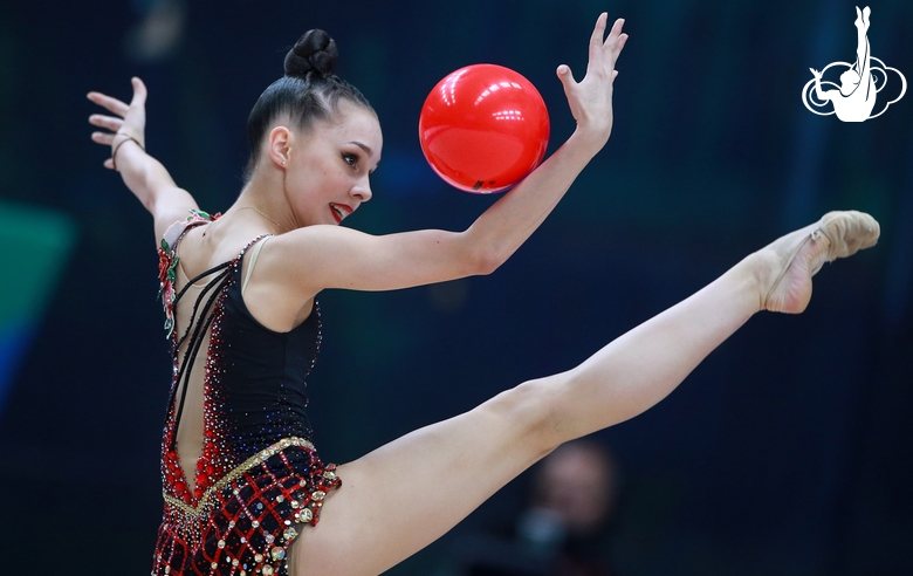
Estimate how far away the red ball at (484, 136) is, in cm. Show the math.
Opposite edges: (418, 128), (550, 128)
Actual size ≈ 18.4 cm
Size in the image = 550 − 418 = 132 px
Focal length ≈ 7170 px
Depth = focal length × actual size ÷ size in the image = 7170 × 18.4 ÷ 132 = 999.5 cm
